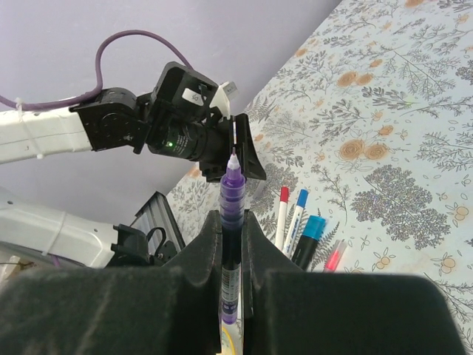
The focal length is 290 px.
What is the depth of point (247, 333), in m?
0.067
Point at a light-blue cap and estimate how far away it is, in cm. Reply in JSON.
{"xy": [315, 223], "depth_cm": 40.4}
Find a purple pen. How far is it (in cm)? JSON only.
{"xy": [232, 183], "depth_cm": 10.9}
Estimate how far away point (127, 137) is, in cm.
36.1
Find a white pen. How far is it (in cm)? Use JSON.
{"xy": [294, 225], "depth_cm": 43.5}
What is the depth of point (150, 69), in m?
0.676
